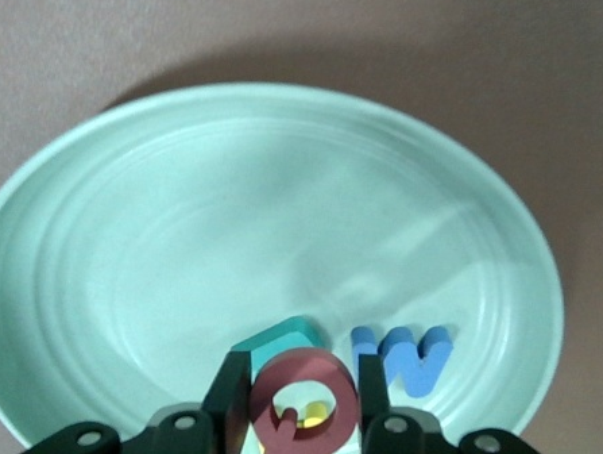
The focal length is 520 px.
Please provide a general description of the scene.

A black gripper holds a dark red, ring-shaped letter resembling a Q above a pale mint green plate. Behind and beside it are teal, yellow and blue pieces, some of them partly hidden. The plate rests on a plain brownish surface and casts a shadow upon it.

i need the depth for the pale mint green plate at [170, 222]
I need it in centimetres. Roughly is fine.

Approx. 18 cm.

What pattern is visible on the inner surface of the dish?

Faint concentric rings

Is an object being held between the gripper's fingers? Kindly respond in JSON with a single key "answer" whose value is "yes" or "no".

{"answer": "yes"}

